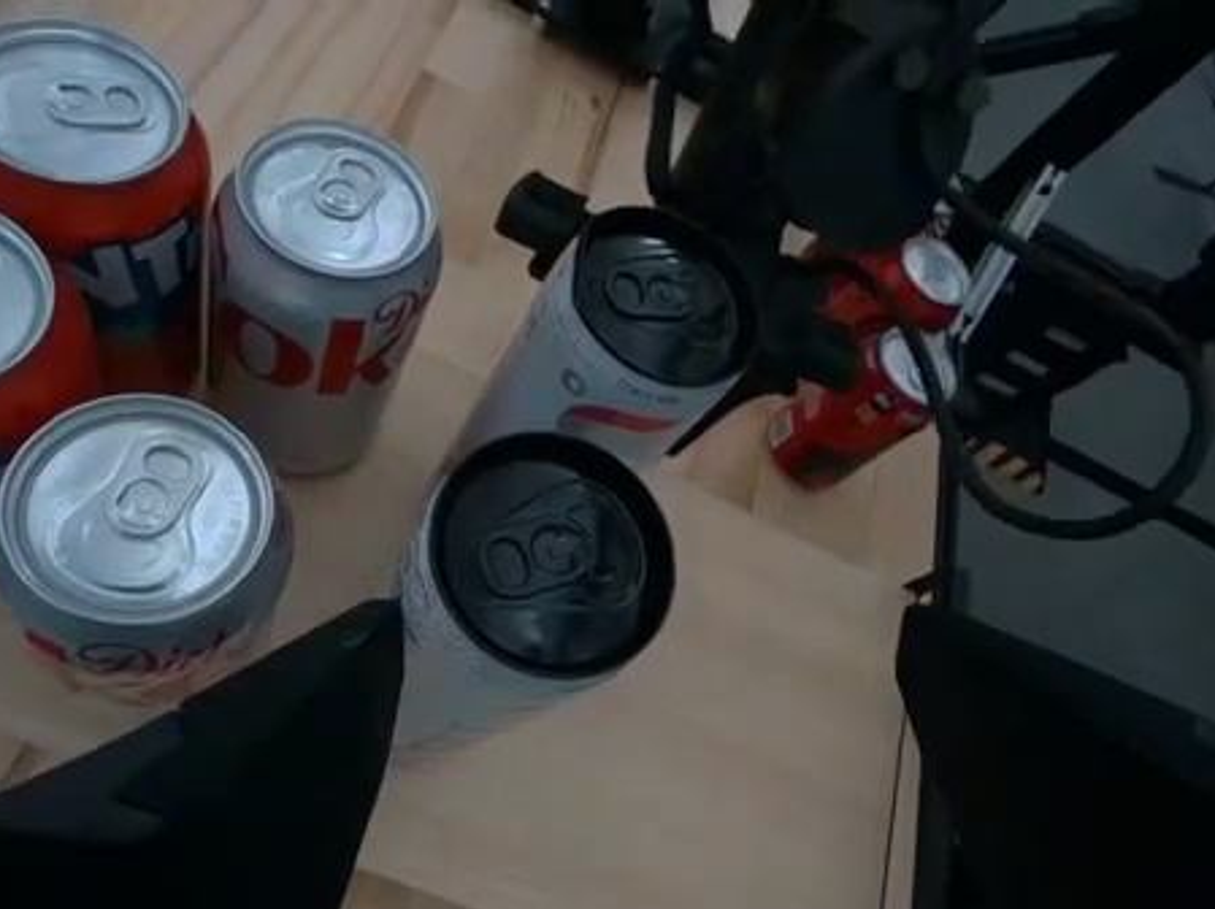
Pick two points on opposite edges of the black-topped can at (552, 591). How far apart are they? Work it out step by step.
Physical span ≈ 5.7 cm
Edge pixels: (399, 591), (672, 591)
Span in the image = 672 - 399 = 273 px
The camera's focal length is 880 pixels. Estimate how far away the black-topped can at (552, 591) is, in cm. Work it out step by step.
Depth = focal length * physical span / span in the image = 880 * 5.7 / 273 = 18.4 cm
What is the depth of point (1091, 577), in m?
1.96
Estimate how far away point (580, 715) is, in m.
0.34
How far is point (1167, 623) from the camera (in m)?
1.99
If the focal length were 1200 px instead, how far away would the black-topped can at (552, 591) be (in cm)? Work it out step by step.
Depth = focal length * physical span / span in the image = 1200 * 5.7 / 273 = 25.1 cm
